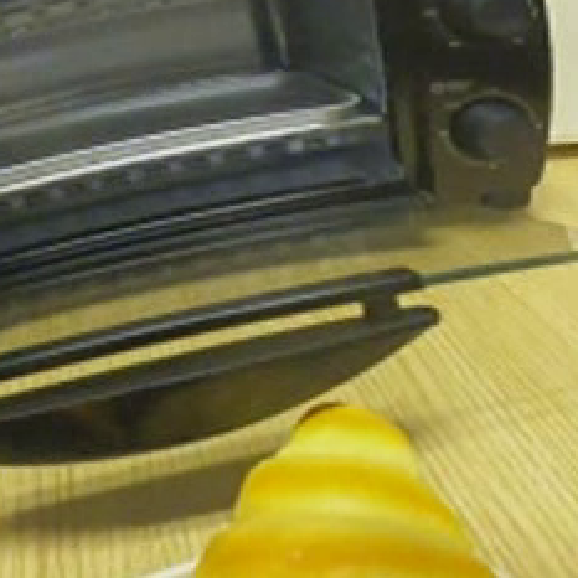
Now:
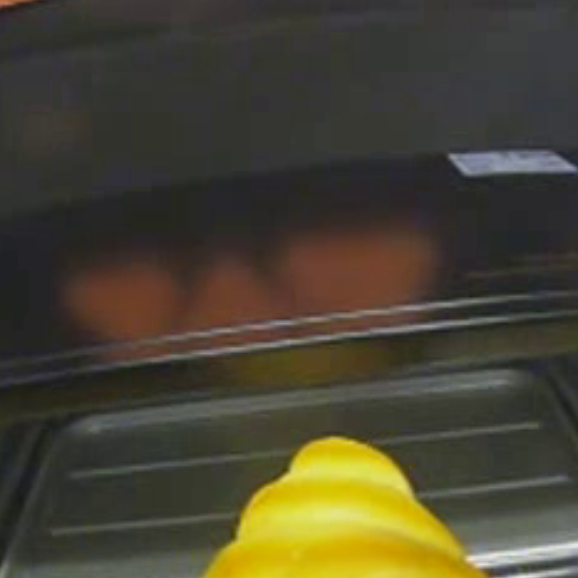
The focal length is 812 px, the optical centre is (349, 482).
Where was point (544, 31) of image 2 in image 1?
out of view
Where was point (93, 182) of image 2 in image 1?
out of view
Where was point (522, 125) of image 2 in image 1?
out of view
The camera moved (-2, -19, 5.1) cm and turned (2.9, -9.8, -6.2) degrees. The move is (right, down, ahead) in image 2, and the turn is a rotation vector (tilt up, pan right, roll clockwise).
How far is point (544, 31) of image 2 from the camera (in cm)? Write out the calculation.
Same point in image 1: out of view, so can't triangulate
Depth ≈ 64.7 cm
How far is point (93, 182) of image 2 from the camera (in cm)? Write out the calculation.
Same point in image 1: out of view, so can't triangulate
Depth ≈ 74.8 cm
